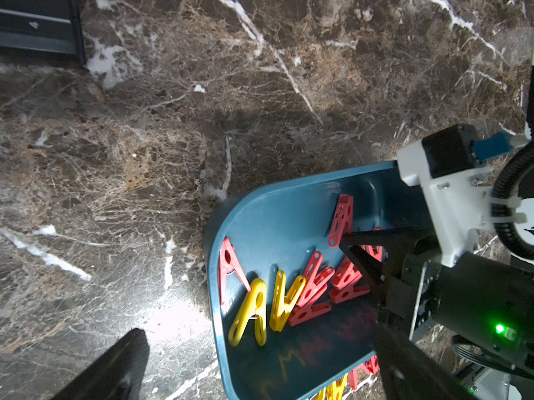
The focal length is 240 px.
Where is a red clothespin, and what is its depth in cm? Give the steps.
Pixel: (340, 222)
Edges: (336, 247), (349, 195)
Size in pixels = sqrt((349 - 336)^2 + (247 - 195)^2) = 54 px
Real size ≈ 5.7 cm
Depth = focal length * real size / size in pixels = 240 * 5.7 / 54 = 25.3 cm
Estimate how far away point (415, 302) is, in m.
0.167
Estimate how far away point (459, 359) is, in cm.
45.4
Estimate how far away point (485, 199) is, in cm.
16.0
